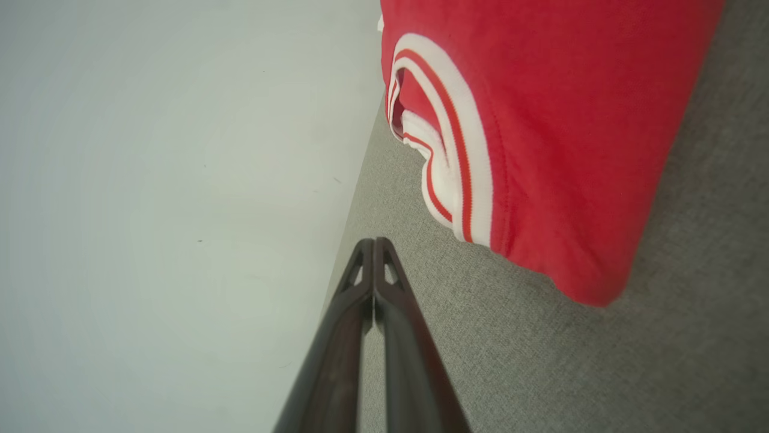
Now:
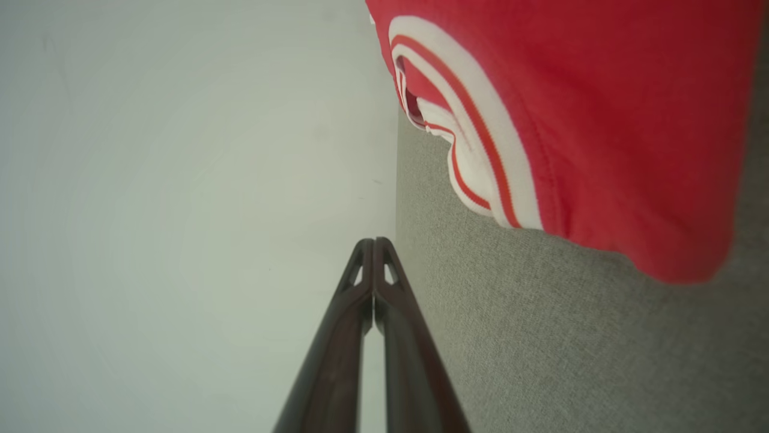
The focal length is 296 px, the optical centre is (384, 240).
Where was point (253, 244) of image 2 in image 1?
[196, 199]
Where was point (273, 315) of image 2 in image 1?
[197, 279]
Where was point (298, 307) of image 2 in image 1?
[229, 276]
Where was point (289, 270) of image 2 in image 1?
[229, 236]
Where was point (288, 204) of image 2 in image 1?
[246, 167]
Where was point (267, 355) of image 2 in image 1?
[180, 320]
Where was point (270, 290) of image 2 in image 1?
[202, 252]
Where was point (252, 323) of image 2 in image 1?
[171, 283]
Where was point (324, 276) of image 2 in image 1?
[265, 252]
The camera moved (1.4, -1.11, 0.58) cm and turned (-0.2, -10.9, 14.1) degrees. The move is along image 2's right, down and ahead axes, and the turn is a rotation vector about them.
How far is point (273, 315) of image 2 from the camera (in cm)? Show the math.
In image 1: (197, 279)
Lens distortion: small
Corrected for the turn = (197, 279) rotated by (0.2, 10.9, -14.1) degrees = (281, 308)
Shift in x = 281 - 273 = 8 px, too small to triangulate
Estimated depth ≈ 62.5 cm
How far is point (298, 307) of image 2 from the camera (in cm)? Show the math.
In image 1: (229, 276)
Lens distortion: small
Corrected for the turn = (229, 276) rotated by (0.2, 10.9, -14.1) degrees = (306, 300)
Shift in x = 306 - 298 = 8 px, too small to triangulate
Estimated depth ≈ 62.8 cm
